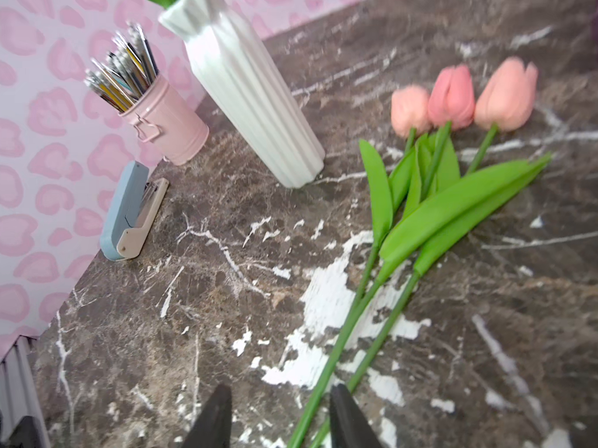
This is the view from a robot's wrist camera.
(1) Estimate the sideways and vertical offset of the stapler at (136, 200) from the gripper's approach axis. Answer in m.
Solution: Move the gripper 0.225 m left and 0.074 m down.
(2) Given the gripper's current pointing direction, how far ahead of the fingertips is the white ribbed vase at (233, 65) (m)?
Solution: 0.189 m in the pointing direction.
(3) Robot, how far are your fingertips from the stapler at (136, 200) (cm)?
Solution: About 43.8 cm.
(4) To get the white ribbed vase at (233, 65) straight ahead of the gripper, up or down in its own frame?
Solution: You'd move up.
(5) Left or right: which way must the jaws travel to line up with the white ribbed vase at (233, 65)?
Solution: For the white ribbed vase at (233, 65), it's left.
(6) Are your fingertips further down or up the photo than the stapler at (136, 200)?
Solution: The fingertips are further down in the photo.
